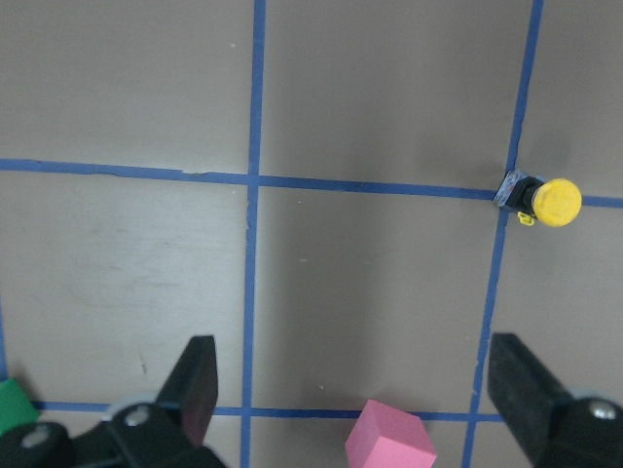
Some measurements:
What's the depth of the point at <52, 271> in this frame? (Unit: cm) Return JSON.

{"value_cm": 42.4}

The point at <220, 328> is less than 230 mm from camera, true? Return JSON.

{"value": false}

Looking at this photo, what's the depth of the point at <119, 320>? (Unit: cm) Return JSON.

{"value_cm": 43.8}

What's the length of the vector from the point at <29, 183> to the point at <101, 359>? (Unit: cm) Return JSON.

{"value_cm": 17.9}

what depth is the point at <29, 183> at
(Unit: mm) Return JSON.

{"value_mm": 404}

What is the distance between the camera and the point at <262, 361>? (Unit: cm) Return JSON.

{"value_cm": 45.5}

